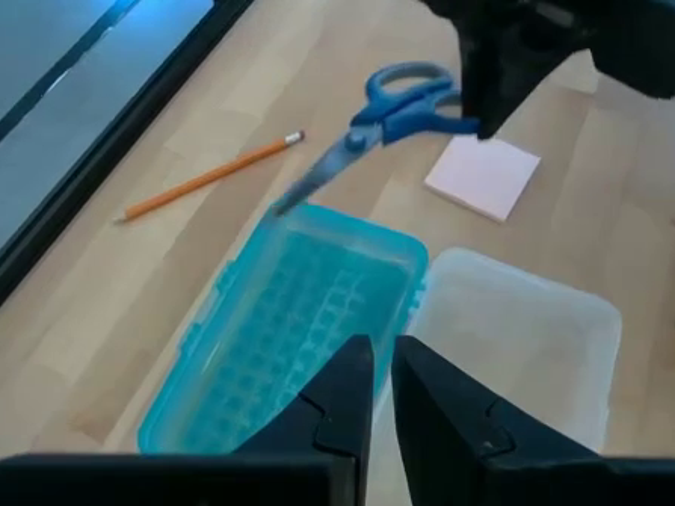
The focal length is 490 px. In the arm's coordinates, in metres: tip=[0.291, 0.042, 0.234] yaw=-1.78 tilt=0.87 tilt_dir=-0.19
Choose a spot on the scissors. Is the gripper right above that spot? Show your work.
Scissors: at (400, 114)
Going straight down, the gripper lands at: (362, 492)
Error right in the picture ≈ 0.024 m
Error up in the picture ≈ 0.182 m
Picture right, in the arm's axes = (cos(yaw), sin(yaw)) = (cos(-1.78), sin(-1.78)) = (-0.208, -0.978)
Picture up, in the arm's axes = (-sin(yaw), cos(yaw)) = (0.978, -0.208)
Move = error right × picture right + error up × picture up = 0.024 × (-0.208, -0.978) + 0.182 × (0.978, -0.208) = (0.173, -0.061) m
Target = tip + move = (0.291, 0.042) + (0.173, -0.061) = (0.464, -0.019) m
Length of the move = √(0.173² + (-0.061)²) = 0.183 m
Lined up (within 0.02 m)? 0.183 ≥ 0.02, so no
